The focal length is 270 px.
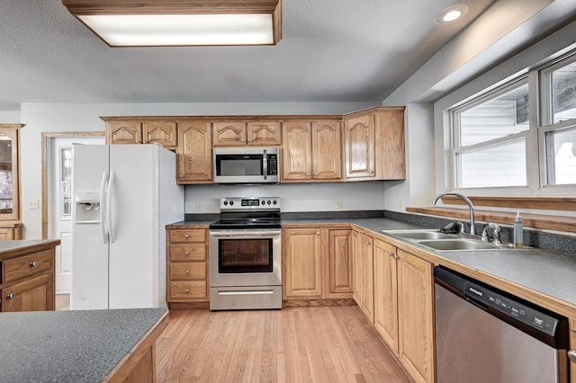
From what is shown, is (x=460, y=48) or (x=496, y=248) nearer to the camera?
(x=496, y=248)

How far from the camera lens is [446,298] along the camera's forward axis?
1299 millimetres

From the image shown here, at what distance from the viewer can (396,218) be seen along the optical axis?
322cm

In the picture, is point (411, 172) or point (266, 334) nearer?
point (266, 334)

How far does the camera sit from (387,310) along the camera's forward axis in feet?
6.52

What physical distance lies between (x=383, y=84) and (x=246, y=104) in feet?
5.53

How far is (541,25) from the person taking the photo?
4.88 feet

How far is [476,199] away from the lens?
222cm

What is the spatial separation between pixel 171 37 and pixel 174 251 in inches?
81.1

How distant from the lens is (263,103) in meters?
3.55

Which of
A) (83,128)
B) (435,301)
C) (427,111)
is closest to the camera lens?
(435,301)

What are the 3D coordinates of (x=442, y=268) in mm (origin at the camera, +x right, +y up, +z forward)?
(758, -378, 1349)

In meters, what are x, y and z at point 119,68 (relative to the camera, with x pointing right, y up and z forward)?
(-1.58, 1.15, 2.57)

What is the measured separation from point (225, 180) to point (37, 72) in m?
2.04

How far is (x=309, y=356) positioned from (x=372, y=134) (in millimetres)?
2208

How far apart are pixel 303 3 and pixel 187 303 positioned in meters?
2.95

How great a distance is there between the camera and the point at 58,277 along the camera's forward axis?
355 centimetres

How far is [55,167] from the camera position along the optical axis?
358 centimetres

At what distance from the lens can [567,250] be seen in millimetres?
1301

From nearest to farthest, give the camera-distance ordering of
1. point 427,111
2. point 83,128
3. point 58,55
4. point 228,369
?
point 228,369 < point 58,55 < point 427,111 < point 83,128

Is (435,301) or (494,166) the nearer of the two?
(435,301)

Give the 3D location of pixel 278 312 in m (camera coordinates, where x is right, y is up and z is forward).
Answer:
(-0.10, -1.26, 2.86)

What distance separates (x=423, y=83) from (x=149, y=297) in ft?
10.8
